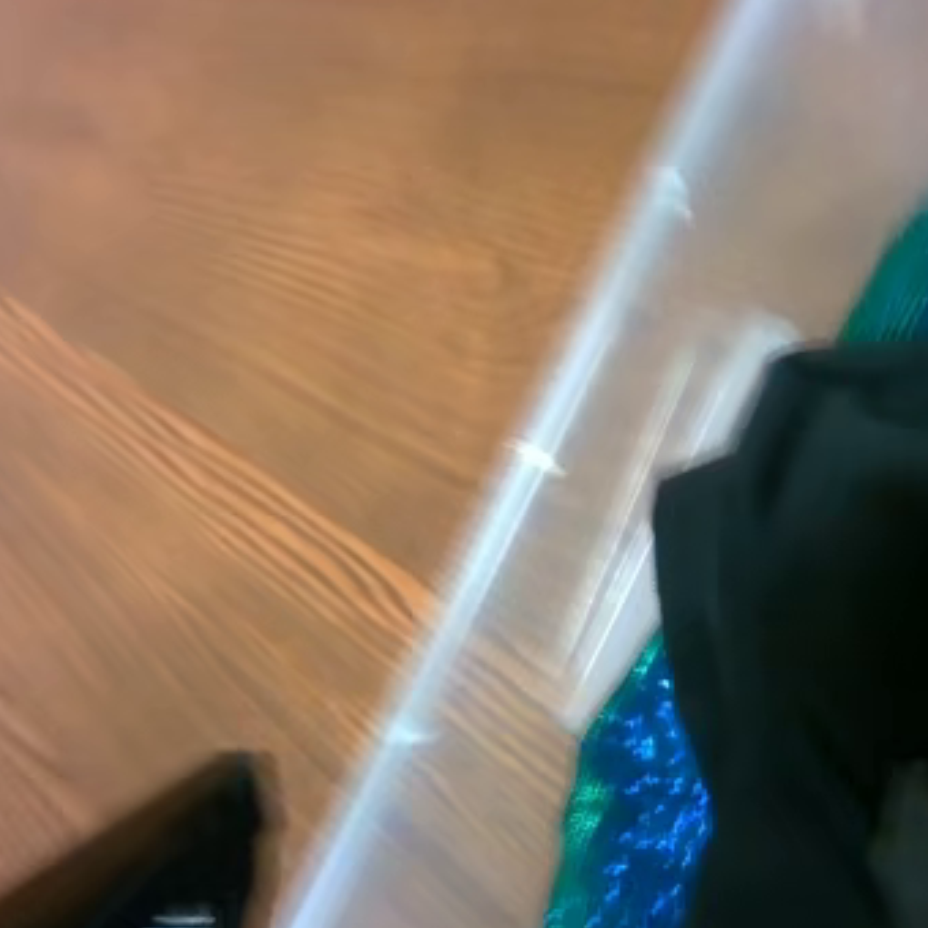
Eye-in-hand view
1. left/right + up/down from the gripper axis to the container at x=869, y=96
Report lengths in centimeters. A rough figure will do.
10 to the right, 7 up
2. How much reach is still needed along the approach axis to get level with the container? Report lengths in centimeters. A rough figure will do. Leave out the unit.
25
